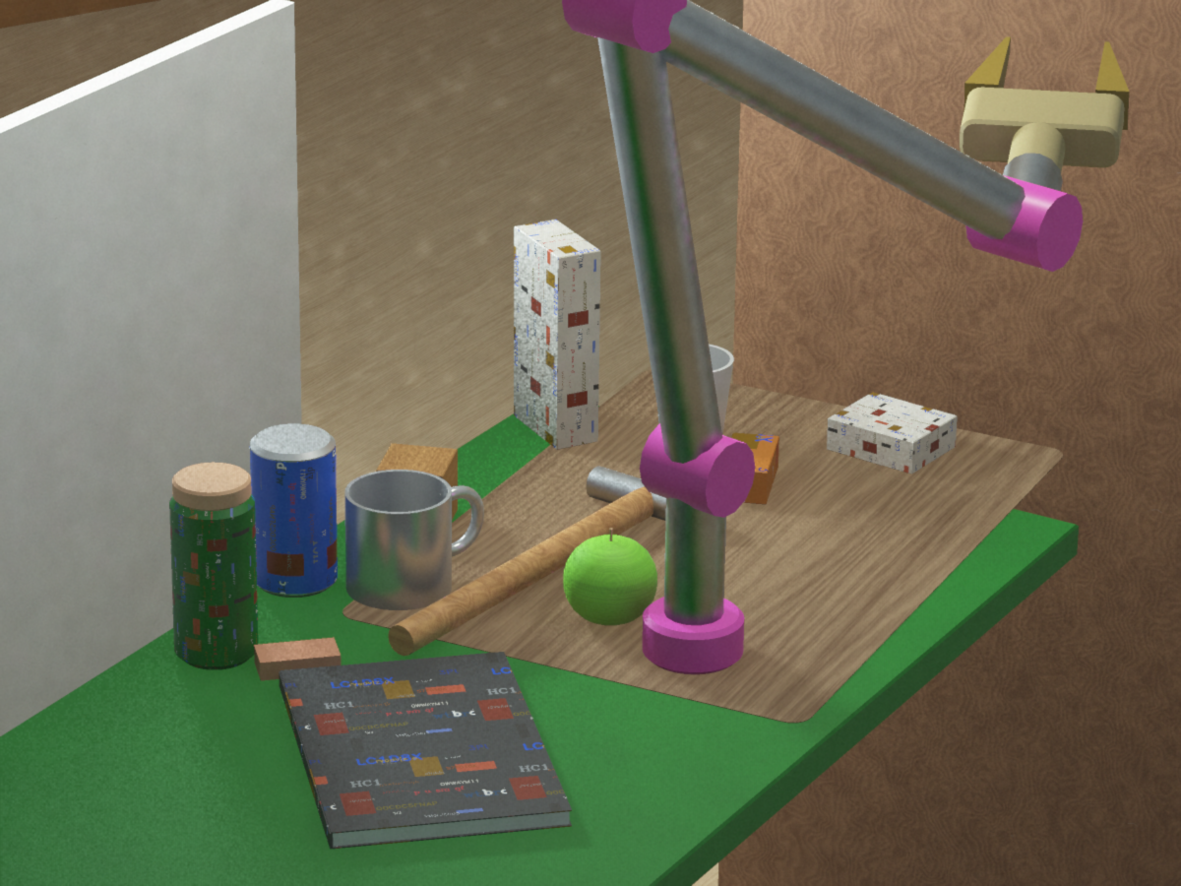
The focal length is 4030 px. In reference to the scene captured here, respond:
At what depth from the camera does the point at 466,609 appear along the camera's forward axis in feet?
10.07

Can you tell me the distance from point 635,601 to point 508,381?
2.37 metres

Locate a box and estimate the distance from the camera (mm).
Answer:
(556, 334), 3346 mm

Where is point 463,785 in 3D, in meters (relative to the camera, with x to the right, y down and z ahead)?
(-0.089, 0.240, 2.824)

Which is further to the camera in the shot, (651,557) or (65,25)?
(65,25)

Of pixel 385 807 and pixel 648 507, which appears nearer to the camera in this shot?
pixel 385 807

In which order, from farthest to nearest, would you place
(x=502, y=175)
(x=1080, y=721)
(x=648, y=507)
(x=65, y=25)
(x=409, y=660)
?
(x=65, y=25)
(x=502, y=175)
(x=1080, y=721)
(x=648, y=507)
(x=409, y=660)

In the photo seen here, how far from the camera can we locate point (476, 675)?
297.8 cm

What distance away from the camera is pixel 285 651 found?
3.01 m

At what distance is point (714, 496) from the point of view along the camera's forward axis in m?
2.95

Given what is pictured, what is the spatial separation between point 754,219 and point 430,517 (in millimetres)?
780

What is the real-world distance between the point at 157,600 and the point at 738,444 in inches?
30.29

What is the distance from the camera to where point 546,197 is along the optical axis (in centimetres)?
606.3

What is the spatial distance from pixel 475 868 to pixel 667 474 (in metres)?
0.37

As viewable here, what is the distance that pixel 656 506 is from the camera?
324.9cm

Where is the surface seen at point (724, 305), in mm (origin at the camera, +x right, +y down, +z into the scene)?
(189, -193, 5671)

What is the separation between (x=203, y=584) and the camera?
2.98m

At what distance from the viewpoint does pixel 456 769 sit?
9.335ft
